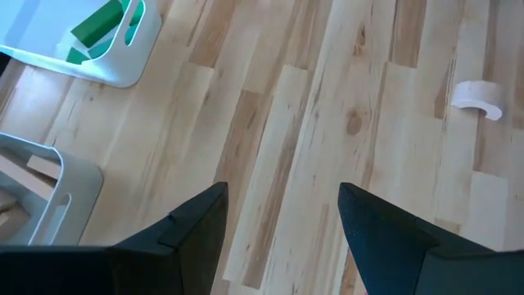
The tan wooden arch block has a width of 1.4 in.
